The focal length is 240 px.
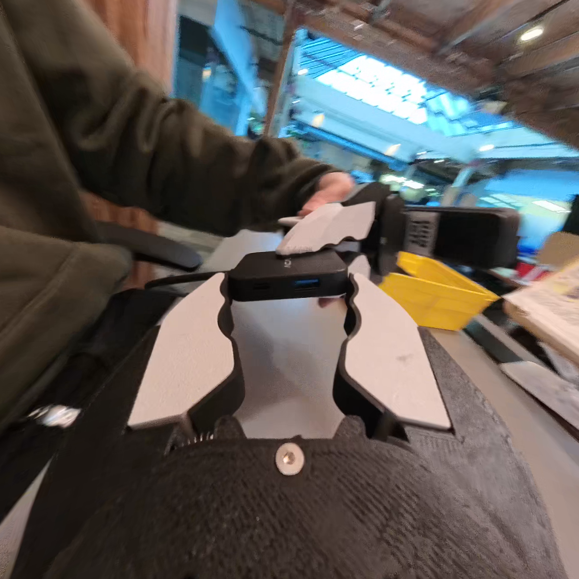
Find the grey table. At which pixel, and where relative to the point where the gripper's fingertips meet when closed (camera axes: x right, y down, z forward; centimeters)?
(282,360), offset (-0.9, 9.3, 14.8)

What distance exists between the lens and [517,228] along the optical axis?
165 millimetres

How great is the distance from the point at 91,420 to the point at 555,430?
53.9 cm

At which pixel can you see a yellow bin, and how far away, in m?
(432, 297), 0.457 m

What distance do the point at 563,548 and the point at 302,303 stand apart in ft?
1.192

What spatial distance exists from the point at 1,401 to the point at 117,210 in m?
0.781

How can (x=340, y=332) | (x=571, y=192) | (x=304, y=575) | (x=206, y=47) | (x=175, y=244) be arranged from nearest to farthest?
(x=304, y=575)
(x=340, y=332)
(x=175, y=244)
(x=206, y=47)
(x=571, y=192)

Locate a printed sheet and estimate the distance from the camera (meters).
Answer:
(548, 304), 0.421 meters

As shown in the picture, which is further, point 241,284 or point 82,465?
point 241,284

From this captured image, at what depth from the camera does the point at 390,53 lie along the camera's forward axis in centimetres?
422.7

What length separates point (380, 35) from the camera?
4.102 meters

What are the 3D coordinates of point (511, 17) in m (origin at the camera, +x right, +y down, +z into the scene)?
(3.003, -3.689, 3.289)

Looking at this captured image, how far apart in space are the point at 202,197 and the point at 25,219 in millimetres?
157

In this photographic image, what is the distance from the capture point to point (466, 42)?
3990 mm

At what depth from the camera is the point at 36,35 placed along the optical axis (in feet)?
0.658

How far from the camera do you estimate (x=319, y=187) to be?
10.18 inches

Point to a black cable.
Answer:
[175,282]

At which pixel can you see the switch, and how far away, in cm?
(282, 269), 12.5 cm

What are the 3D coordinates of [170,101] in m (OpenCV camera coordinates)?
(-0.136, -0.214, 0.276)

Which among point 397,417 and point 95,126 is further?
point 95,126

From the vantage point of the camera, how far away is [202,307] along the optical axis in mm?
99

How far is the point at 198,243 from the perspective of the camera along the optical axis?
7.572 ft
